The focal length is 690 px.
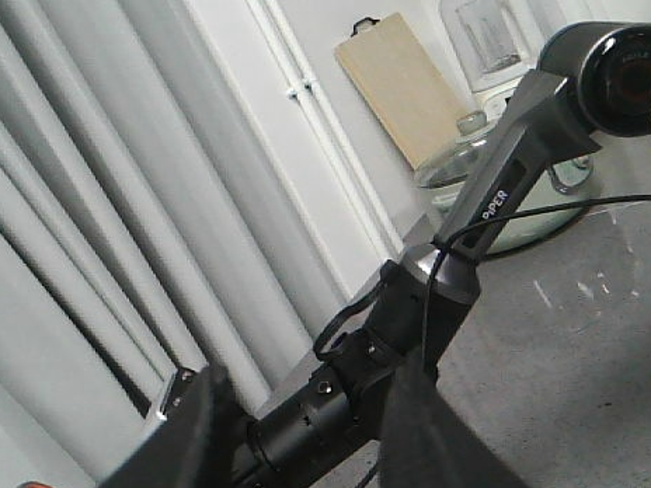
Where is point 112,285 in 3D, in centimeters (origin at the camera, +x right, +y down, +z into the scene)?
(-26.2, 5.1, 85.0)

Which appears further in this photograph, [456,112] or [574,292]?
[456,112]

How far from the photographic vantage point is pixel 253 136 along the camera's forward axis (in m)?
1.115

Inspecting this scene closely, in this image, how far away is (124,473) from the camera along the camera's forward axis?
0.078m

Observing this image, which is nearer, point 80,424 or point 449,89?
point 80,424

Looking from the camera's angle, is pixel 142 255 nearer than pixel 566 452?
No

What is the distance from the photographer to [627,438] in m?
0.583

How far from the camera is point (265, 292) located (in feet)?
3.422

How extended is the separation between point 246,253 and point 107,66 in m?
0.325

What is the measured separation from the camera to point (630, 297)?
29.98 inches

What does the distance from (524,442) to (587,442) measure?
0.058 meters

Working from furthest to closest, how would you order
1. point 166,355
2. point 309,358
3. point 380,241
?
1. point 380,241
2. point 309,358
3. point 166,355

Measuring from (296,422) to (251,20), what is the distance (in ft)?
2.816

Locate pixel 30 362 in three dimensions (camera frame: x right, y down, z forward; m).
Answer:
(-0.331, 0.132, 0.777)

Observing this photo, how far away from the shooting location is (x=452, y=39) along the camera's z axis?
1458 mm

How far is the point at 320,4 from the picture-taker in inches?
51.66

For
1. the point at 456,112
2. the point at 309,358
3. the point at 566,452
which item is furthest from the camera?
the point at 456,112

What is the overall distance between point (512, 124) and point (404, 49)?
3.631 ft

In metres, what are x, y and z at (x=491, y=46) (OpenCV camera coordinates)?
(0.340, -0.404, 1.415)

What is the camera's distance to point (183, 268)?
3.088ft

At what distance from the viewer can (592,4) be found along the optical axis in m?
1.473

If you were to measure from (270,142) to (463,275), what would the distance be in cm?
72.8

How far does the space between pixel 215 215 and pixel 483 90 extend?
26.82 inches
